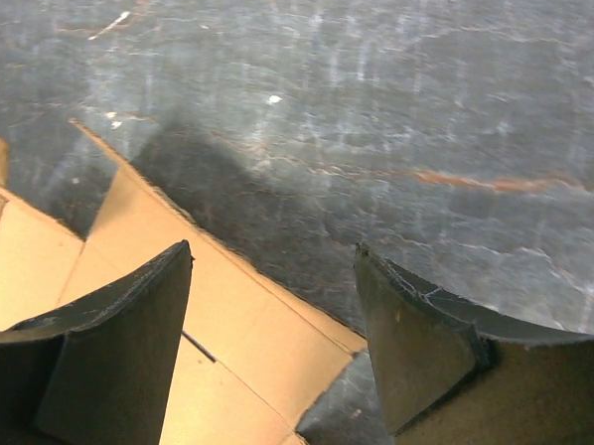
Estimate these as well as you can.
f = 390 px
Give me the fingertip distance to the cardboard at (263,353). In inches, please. ~4.1 inches
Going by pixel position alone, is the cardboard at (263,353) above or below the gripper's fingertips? below
